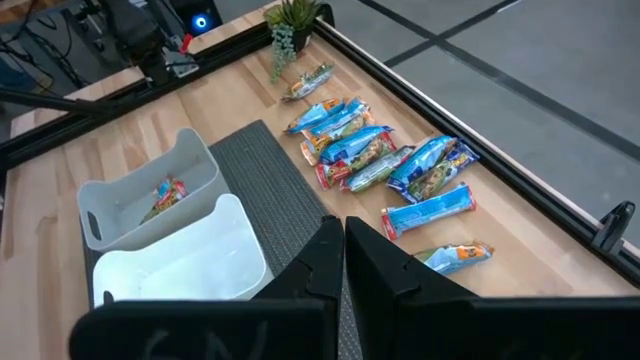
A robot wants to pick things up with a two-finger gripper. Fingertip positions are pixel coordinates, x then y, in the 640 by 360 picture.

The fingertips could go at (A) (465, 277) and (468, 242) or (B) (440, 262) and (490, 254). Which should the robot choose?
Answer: A

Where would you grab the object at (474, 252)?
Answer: [[451, 242], [462, 279]]

